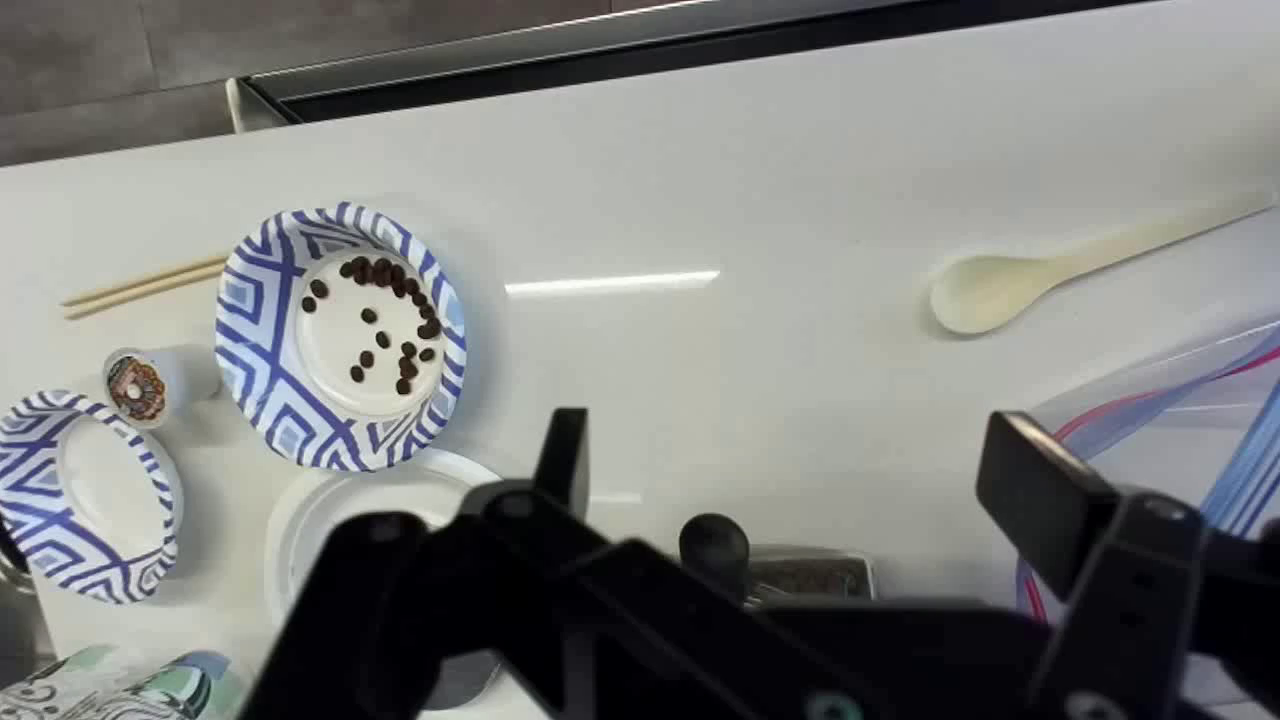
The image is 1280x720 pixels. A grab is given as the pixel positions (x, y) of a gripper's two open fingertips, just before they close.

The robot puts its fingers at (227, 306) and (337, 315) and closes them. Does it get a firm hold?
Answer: Yes

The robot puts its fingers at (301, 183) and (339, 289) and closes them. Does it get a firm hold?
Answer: Yes

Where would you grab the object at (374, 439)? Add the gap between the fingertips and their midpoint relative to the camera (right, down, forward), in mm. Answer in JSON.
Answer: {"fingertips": [[366, 327], [445, 457]], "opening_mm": 89, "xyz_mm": [-141, 18, 433]}

